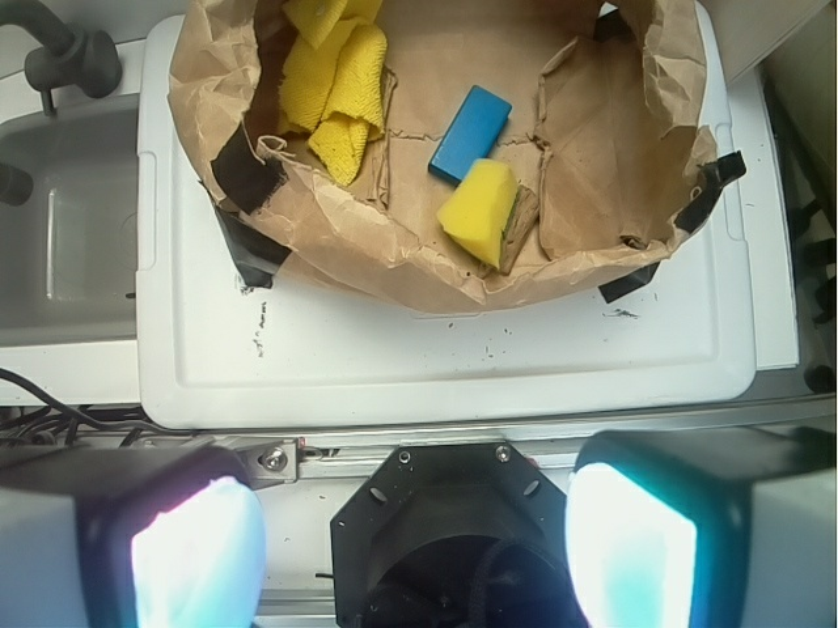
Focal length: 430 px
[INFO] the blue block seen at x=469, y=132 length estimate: 6.4cm
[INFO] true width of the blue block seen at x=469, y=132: 3.0cm
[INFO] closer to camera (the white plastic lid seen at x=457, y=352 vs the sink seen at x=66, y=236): The white plastic lid
